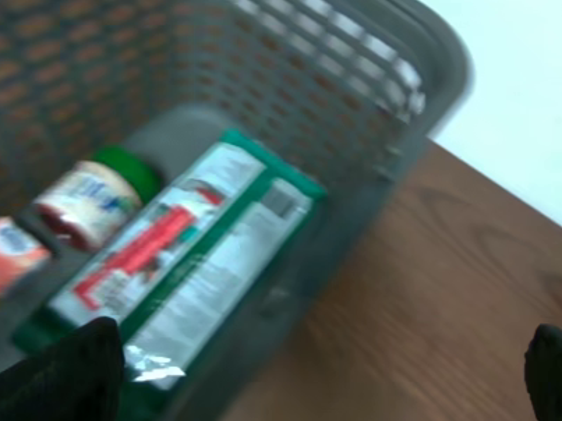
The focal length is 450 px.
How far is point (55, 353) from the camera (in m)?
0.075
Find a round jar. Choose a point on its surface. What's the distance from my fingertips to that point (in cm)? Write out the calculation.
Where the fingertips would meet: pixel (326, 347), depth ≈ 9.5 cm
Round jar: pixel (99, 194), depth ≈ 39.7 cm
Forward = object depth - fingertip depth = 39.7 - 9.5 = 30.2 cm
Right of the fingertips ≈ -20.3 cm
Down from the fingertips ≈ -2.7 cm
Straight-line distance = sqrt(forward^2 + right^2 + down^2) = sqrt(30.2^2 + (-20.3)^2 + (-2.7)^2) = 36.5 cm
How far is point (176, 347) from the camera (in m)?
0.402
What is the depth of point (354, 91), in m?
0.430
